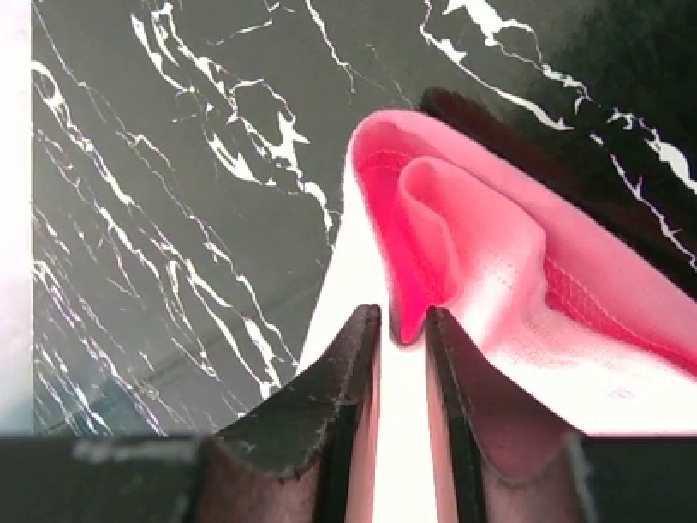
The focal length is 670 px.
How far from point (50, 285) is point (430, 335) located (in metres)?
0.46

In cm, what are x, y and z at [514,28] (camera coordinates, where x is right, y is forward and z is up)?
(3.6, 13.9, 5.0)

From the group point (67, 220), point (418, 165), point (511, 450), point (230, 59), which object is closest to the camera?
point (511, 450)

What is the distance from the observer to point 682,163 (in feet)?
0.41

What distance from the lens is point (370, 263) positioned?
7.94 inches

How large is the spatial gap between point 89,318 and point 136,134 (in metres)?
0.23

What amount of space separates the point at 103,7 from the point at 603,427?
9.28 inches

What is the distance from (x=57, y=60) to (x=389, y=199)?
0.737ft

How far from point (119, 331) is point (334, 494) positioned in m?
0.41

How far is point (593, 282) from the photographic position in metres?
0.15

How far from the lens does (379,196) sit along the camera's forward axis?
17.4 centimetres

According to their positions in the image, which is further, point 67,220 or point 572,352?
point 67,220

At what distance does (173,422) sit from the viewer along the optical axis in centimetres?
45.5

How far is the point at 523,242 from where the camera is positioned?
0.499 ft

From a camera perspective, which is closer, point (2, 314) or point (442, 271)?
point (442, 271)

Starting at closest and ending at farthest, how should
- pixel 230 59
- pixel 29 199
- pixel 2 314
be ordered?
1. pixel 230 59
2. pixel 29 199
3. pixel 2 314

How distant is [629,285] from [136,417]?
0.45 m

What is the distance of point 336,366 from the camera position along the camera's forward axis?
0.354ft

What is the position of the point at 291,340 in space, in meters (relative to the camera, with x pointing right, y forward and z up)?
(-0.023, 0.279, -0.032)

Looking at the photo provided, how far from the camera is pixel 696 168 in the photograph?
4.87 inches

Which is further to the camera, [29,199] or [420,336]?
[29,199]

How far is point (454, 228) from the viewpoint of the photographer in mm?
162

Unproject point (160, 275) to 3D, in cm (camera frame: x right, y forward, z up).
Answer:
(-9.5, 35.1, -0.7)
